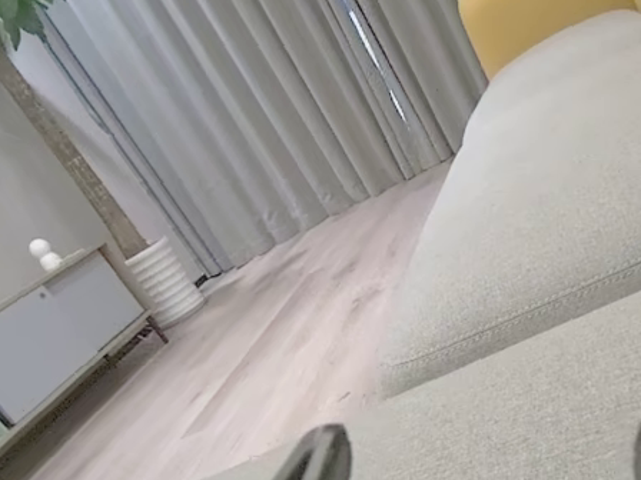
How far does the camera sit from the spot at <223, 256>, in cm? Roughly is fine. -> It's about 434 cm away.
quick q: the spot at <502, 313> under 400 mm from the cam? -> No.
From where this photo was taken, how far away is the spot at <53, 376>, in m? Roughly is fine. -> Looks like 2.72 m.
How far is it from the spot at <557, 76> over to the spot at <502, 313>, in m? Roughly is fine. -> 1.11 m or so.
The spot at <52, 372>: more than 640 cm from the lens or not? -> No.
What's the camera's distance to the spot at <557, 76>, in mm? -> Maybe 1570 mm.
